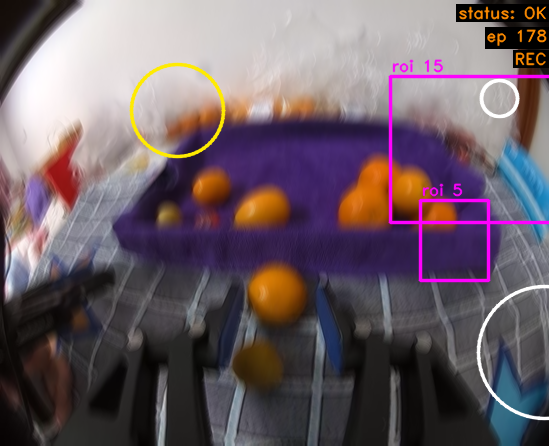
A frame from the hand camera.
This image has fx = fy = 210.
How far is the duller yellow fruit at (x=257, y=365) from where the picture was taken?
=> 8.8 cm from the camera.
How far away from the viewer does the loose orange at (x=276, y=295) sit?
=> Somewhere near 10.8 cm.
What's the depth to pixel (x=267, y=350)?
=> It's roughly 9.6 cm from the lens.
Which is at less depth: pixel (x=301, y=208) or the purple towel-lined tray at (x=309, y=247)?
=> The purple towel-lined tray at (x=309, y=247) is nearer.
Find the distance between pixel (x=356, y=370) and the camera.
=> 6.2 cm, roughly.
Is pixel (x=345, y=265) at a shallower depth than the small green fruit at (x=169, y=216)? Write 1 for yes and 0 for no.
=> 1
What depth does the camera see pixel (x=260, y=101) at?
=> 33.1 cm or so.
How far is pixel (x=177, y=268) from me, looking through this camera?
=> Around 15.3 cm.
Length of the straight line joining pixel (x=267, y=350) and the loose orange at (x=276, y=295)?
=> Estimated: 3.0 cm.
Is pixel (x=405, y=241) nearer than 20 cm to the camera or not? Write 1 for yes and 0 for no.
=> 1
